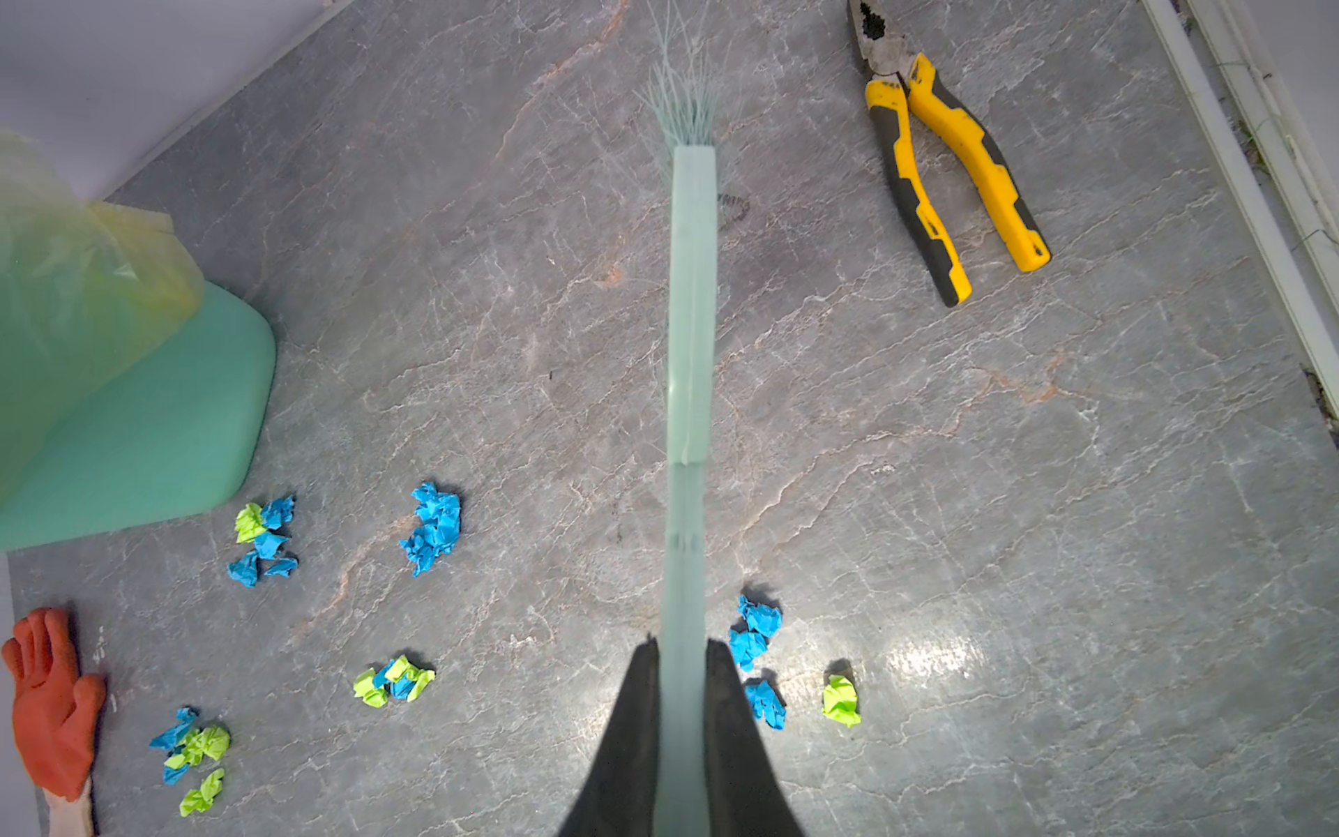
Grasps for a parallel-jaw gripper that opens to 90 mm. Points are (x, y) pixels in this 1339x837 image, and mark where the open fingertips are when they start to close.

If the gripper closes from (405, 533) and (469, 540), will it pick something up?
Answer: Yes

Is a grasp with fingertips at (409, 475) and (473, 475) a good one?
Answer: No

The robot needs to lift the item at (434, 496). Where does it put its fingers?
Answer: [[412, 481], [454, 566]]

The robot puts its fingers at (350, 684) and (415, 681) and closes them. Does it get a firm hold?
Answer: No

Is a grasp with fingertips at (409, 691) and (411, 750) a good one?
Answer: No

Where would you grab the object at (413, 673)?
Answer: [[379, 638], [394, 728]]

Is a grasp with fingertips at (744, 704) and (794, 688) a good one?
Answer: Yes

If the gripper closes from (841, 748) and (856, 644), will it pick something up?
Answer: Yes

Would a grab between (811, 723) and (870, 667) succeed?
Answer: Yes

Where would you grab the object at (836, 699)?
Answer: [[805, 685], [879, 701]]

